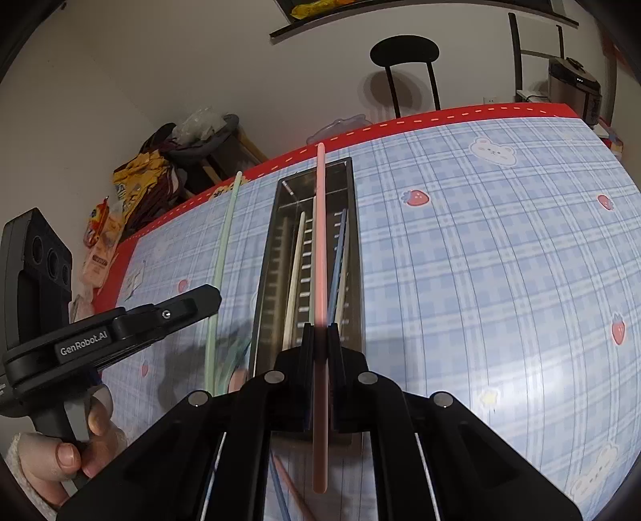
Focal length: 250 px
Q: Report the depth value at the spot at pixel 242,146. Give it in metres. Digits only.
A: 1.092
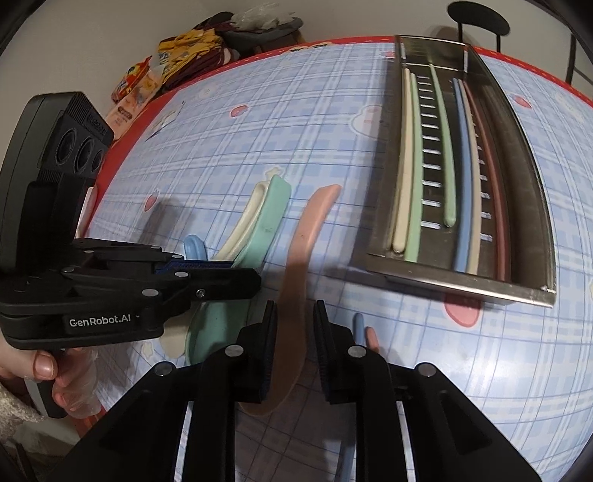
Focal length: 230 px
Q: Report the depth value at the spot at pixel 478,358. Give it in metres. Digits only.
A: 0.086
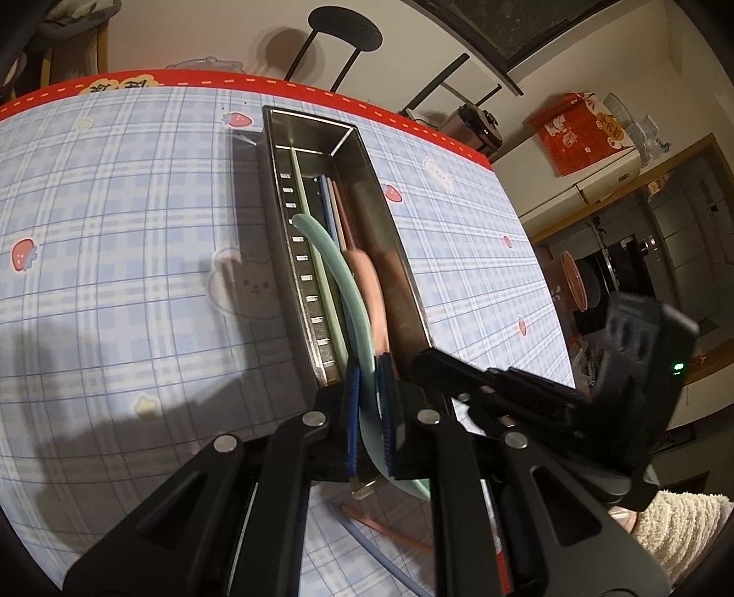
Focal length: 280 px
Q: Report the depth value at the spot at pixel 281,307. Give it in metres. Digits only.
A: 0.186
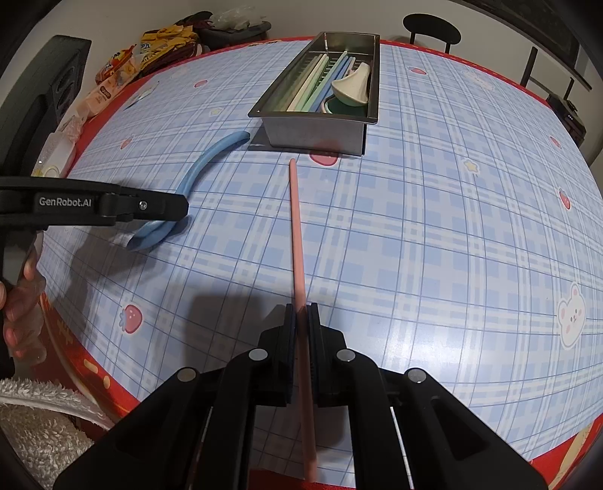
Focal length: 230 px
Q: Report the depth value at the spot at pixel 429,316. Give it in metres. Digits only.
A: 0.121
